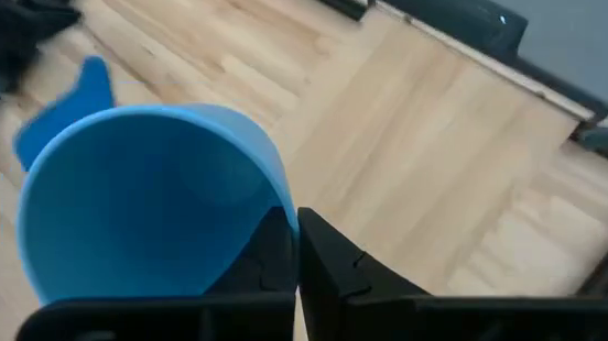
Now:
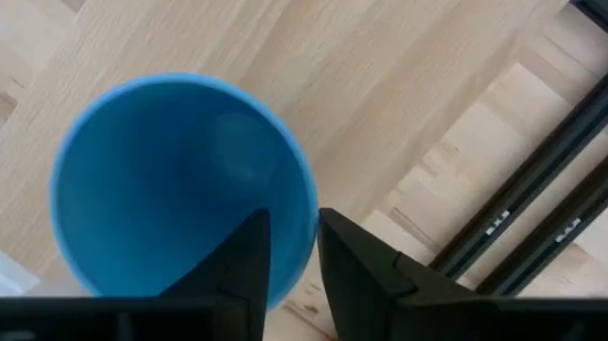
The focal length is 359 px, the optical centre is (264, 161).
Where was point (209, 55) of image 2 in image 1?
[314, 197]
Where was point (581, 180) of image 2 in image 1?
out of view
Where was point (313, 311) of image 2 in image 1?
out of view
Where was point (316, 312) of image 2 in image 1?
out of view
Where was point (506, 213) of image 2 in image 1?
hidden
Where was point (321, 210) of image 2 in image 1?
on the gripper
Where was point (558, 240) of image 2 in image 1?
out of view
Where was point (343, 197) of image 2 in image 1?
hidden
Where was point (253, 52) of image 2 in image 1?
[341, 195]
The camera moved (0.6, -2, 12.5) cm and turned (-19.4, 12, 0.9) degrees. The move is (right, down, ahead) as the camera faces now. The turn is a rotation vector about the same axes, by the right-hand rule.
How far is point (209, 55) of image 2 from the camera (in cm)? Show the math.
Match in image 1: (314, 197)
Lens distortion: small
With the camera's turn undone = (314, 197) rotated by (19.4, -12, -0.9) degrees = (238, 73)
Parallax in x = 238 − 209 = 29 px
Pixels from centre = 238 − 264 = -26 px
Depth = (focal length × move right − pixels from centre × move ahead) / parallax = (359 × 0.6 − (-26) × 12.5) / 29 = (215.4 − (-325)) / 29 = 540.4 / 29 = 18.6 cm
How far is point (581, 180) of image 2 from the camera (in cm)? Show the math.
Match in image 1: out of view, so can't triangulate
Depth by eye ≈ 33.9 cm
